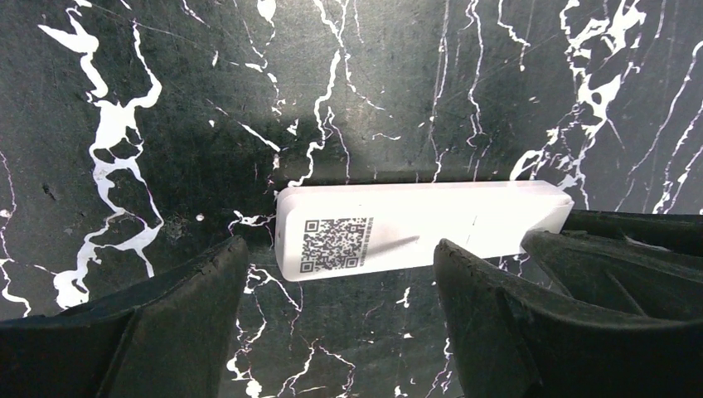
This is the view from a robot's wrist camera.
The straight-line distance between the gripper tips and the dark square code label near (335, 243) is 6 mm.
